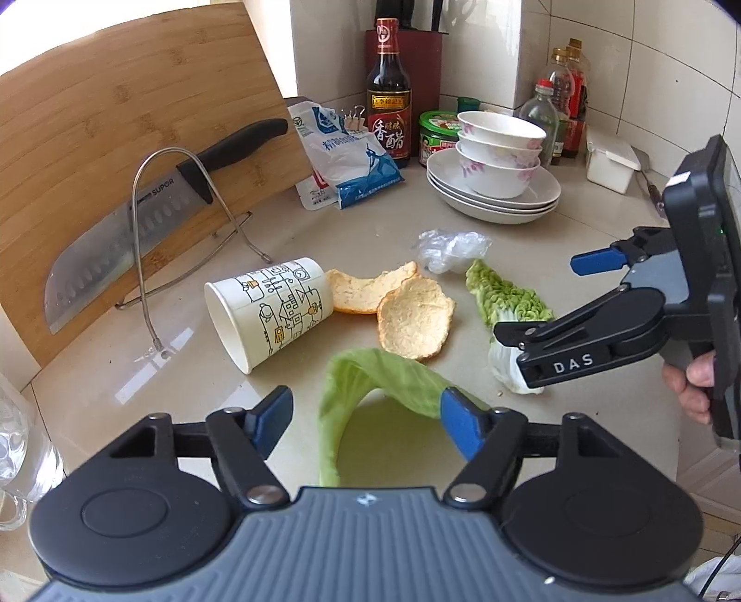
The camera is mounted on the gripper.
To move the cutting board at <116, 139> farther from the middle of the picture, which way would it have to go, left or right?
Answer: Left.
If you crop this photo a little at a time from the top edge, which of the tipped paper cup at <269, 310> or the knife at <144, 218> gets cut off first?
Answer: The knife.
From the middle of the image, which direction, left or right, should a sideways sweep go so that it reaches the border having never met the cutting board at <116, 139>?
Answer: Right.
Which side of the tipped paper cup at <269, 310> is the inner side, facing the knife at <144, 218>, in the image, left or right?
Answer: Left.
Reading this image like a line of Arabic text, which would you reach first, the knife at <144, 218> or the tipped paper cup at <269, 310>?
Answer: The tipped paper cup.
